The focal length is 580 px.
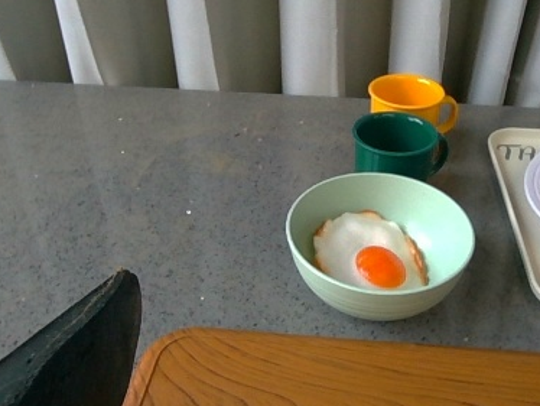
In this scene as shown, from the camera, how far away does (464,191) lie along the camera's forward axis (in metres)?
0.523

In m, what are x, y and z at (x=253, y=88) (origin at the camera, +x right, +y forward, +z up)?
(-0.021, 0.740, 0.147)

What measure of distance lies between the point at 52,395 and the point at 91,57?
0.676 meters

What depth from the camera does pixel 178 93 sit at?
717mm

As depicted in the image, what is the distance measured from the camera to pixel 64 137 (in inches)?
24.87

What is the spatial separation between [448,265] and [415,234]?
0.171 ft

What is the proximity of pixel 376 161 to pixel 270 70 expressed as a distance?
0.298 metres

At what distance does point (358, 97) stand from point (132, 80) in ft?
0.953

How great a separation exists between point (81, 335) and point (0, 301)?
15.45 inches

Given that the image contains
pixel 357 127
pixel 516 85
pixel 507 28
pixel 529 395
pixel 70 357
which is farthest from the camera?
pixel 516 85

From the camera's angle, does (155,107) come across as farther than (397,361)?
Yes

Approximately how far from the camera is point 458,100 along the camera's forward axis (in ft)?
2.304

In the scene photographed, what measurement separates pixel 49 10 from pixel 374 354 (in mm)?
592

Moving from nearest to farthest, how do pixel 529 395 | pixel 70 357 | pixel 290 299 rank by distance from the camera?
pixel 70 357 → pixel 529 395 → pixel 290 299

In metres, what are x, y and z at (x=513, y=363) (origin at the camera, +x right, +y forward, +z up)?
(0.152, 0.354, -0.100)

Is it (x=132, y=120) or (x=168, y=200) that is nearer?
(x=168, y=200)

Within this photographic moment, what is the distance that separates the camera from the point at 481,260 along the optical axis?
1.458ft

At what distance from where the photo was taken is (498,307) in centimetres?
40.4

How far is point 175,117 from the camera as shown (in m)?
0.662

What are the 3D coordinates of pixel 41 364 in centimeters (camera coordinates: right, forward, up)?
(-2.9, 7.7, -2.0)

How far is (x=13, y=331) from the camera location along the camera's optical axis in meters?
0.410

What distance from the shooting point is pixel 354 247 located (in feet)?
1.384

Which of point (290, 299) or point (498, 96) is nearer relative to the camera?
point (290, 299)
